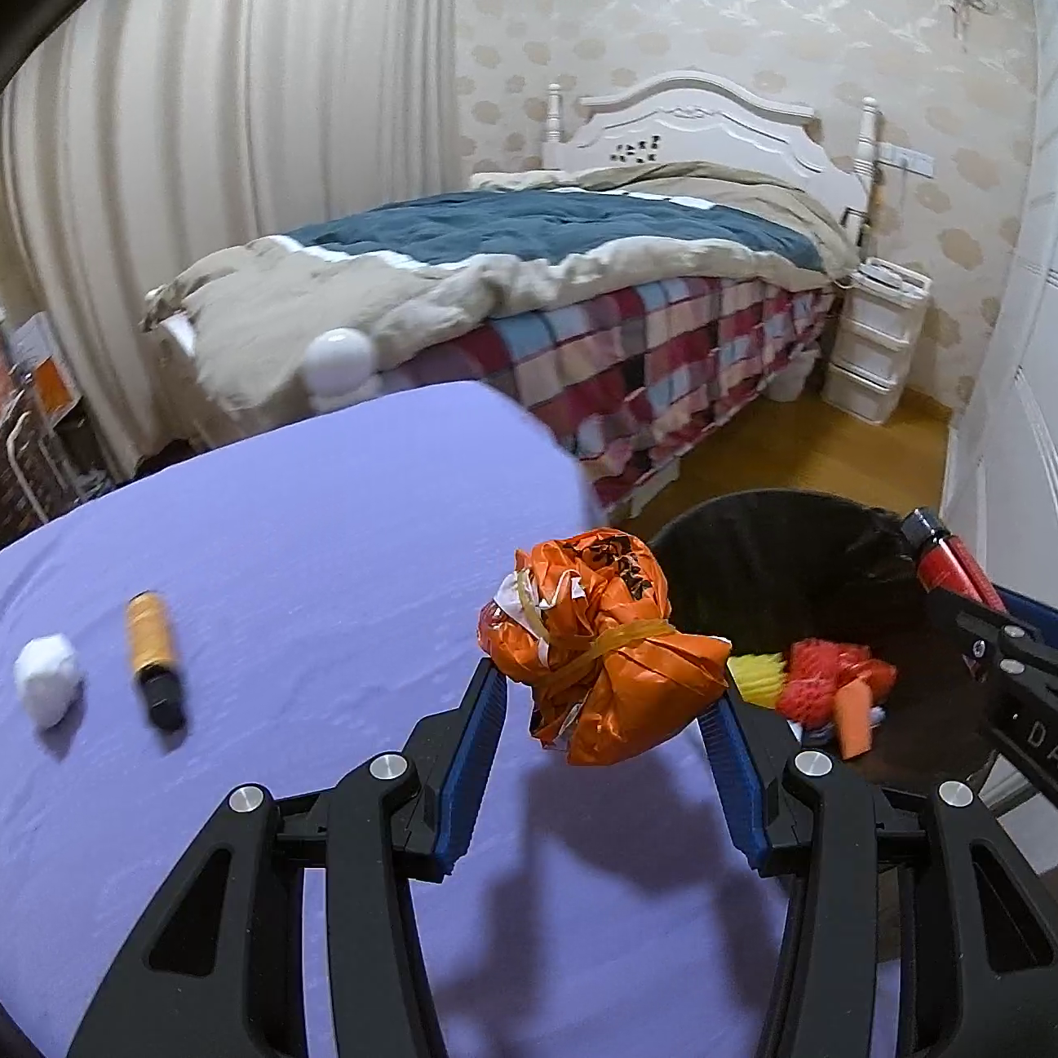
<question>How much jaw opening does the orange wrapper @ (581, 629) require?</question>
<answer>5.3cm</answer>
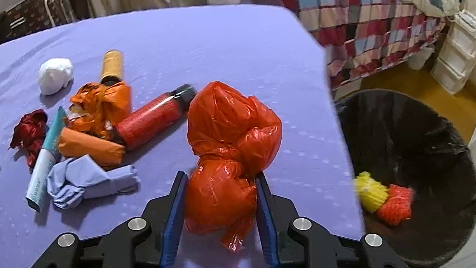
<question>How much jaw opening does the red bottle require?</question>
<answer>2.3cm</answer>
